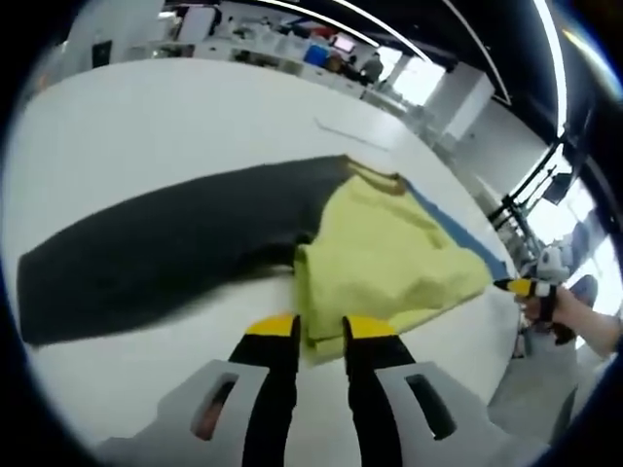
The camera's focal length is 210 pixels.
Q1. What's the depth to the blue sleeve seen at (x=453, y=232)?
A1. 0.35 m.

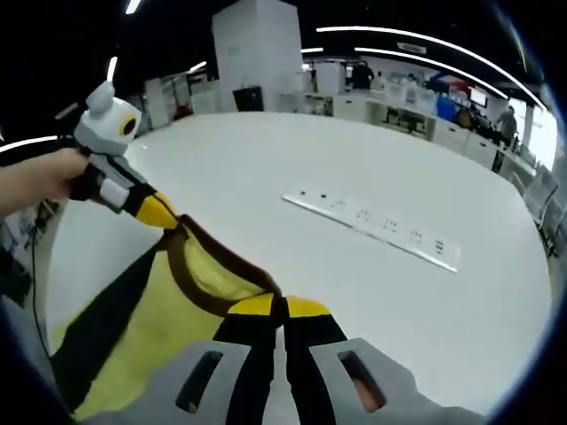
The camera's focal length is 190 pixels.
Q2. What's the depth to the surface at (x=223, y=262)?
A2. 0.16 m.

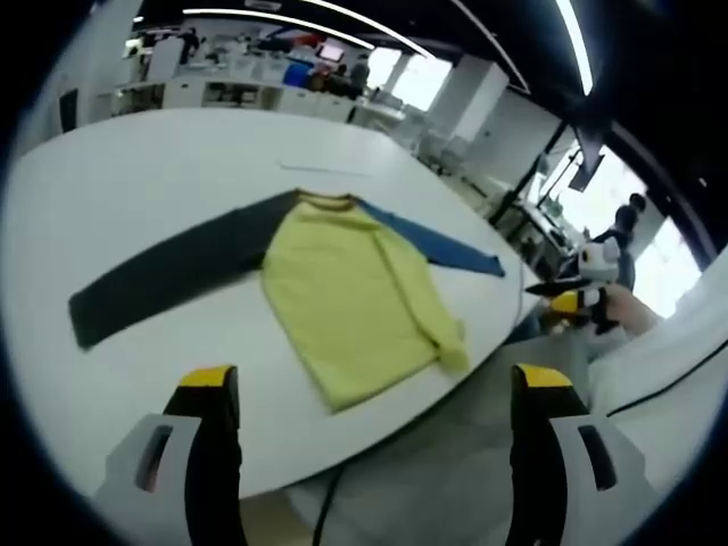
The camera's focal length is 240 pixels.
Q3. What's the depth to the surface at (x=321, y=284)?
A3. 0.32 m.

